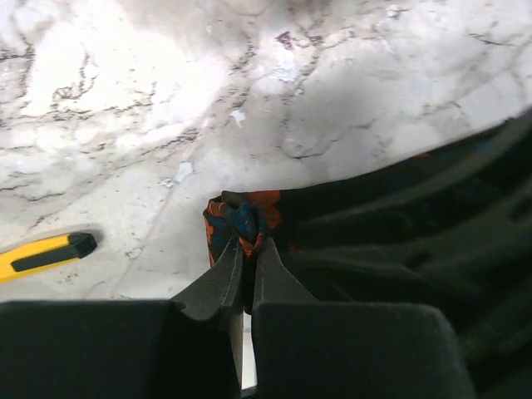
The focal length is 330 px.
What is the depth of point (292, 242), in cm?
18.3
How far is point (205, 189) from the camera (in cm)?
18.0
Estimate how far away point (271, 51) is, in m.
0.17
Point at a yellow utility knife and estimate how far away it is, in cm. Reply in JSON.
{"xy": [39, 255], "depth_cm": 16.1}
